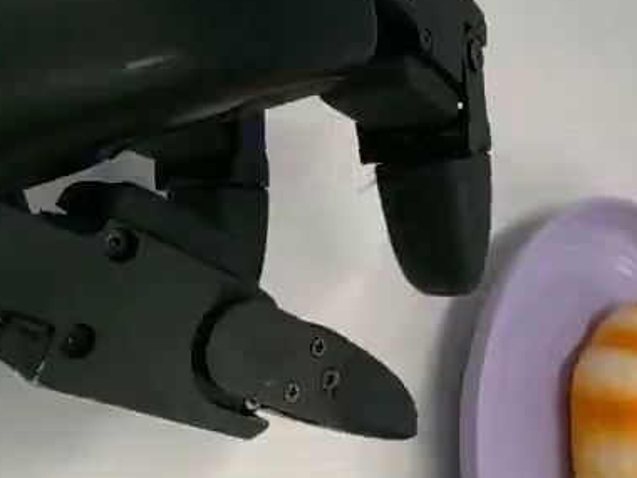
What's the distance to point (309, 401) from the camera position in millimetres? 109
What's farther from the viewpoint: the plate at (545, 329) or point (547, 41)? point (547, 41)
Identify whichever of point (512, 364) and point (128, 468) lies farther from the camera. point (512, 364)
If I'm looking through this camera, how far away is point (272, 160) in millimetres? 222
